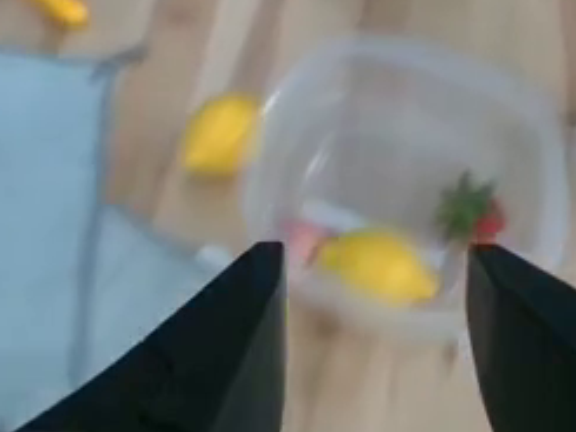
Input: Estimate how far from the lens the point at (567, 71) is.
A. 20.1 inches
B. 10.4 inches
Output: A
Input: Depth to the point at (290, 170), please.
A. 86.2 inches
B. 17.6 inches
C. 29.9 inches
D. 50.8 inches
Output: B
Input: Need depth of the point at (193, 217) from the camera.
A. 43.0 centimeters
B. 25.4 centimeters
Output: A
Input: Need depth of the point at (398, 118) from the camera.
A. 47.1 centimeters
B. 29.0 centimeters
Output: A
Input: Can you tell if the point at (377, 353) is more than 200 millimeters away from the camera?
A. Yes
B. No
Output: A
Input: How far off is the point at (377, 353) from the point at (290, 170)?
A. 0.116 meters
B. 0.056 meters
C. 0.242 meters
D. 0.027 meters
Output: A
